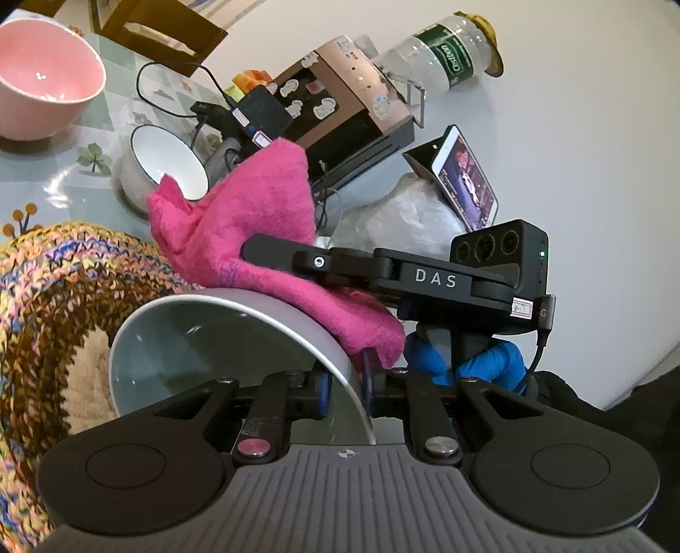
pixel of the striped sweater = no striped sweater in view
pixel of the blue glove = column 497, row 365
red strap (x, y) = not in this picture
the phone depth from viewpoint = 54.0 cm
